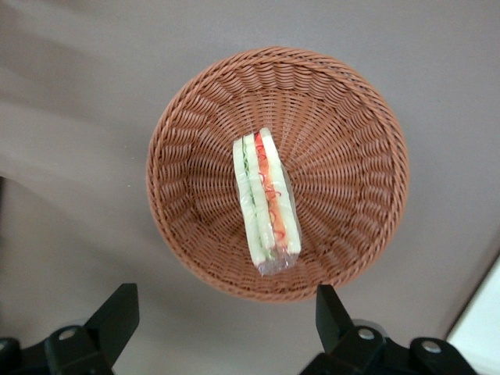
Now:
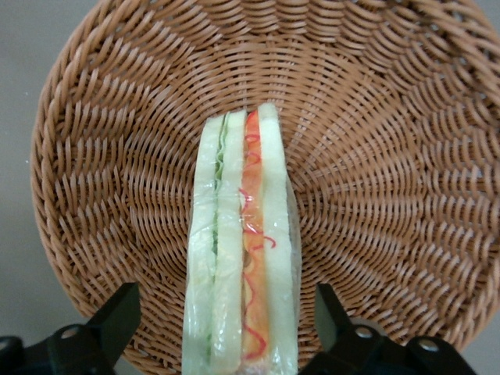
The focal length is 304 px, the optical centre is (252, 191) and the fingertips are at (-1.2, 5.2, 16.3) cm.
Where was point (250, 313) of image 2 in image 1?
[275, 224]
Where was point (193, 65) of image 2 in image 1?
[219, 114]
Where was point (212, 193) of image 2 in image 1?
[246, 177]
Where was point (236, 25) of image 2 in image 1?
[239, 90]
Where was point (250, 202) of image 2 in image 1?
[265, 177]
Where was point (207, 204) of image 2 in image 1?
[244, 183]
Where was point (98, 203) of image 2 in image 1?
[179, 200]
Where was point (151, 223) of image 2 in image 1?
[209, 207]
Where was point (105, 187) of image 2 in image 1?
[181, 190]
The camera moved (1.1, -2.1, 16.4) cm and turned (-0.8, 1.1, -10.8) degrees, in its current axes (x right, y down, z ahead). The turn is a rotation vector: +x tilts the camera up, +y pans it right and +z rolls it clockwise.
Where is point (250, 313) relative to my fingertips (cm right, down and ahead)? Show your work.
In image 1: (275, 224)
Lens distortion: small
Corrected for the turn = (275, 224) rotated by (0.8, -1.1, 10.8) degrees = (263, 223)
Disparity in y = 223 - 313 = -90 px
Pixels from centre = 223 - 191 = 32 px
Depth = (focal length * move down - pixels from centre * move ahead) / disparity = (304 * (-2.1) - 32 * 16.4) / (-90) = (-638.4 - 524.8) / (-90) = -1163.2 / (-90) = 12.9 cm
Right of the camera = (x - centre x) * depth / focal length = (250 - 252) * 12.9 / 304 = -0.1 cm
Down from the camera = (y - centre y) * depth / focal length = (313 - 191) * 12.9 / 304 = 5.2 cm
From the fingertips = (right, down, depth) - fingertips = (-0.1, 5.2, 12.9) - (-1.2, 5.2, 16.3) = (1.1, 0.0, -3.4) cm
Would the fingertips close on that exact spot? maybe
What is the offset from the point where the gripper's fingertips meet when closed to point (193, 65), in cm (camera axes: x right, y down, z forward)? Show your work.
In image 1: (219, 114)
Lens distortion: small
Corrected for the turn = (219, 114) rotated by (0.8, -1.1, 10.8) degrees = (228, 104)
Disparity in y = 104 - 65 = 39 px
Pixels from centre = 104 - 191 = -87 px
Depth = (focal length * move down - pixels from centre * move ahead) / disparity = (304 * (-2.1) - (-87) * 16.4) / 39 = (-638.4 - (-1426.8)) / 39 = 788.4 / 39 = 20.2 cm
Right of the camera = (x - centre x) * depth / focal length = (193 - 252) * 20.2 / 304 = -3.9 cm
Down from the camera = (y - centre y) * depth / focal length = (65 - 191) * 20.2 / 304 = -8.4 cm
From the fingertips = (right, down, depth) - fingertips = (-3.9, -8.4, 20.2) - (-1.2, 5.2, 16.3) = (-2.7, -13.6, 3.9) cm
Would the fingertips close on that exact spot? no
